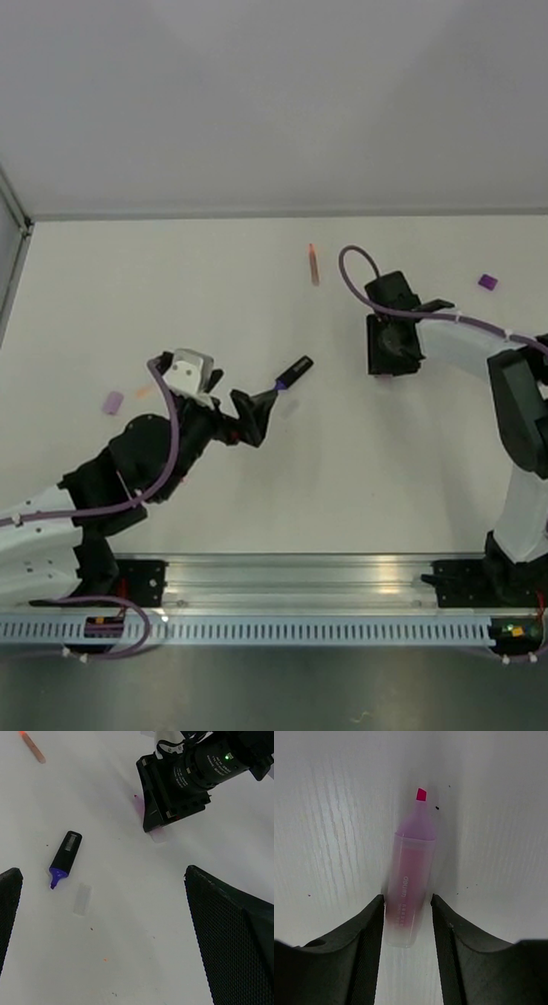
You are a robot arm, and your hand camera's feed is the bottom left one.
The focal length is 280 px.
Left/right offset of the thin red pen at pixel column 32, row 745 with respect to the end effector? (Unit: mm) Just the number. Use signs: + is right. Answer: -134
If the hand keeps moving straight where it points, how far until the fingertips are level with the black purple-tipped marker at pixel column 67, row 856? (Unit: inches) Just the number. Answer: 5.8
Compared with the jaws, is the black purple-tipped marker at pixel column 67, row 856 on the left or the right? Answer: left
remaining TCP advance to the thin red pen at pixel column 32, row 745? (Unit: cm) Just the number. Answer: 39.0
